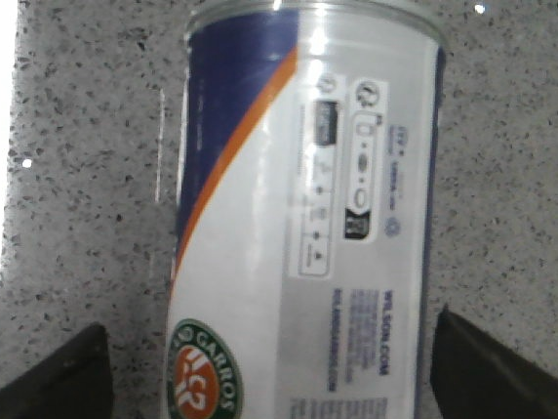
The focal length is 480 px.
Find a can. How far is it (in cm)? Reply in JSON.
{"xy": [308, 153], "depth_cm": 10.1}
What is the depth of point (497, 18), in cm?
20.7
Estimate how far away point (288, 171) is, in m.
0.100
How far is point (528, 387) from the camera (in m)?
0.081
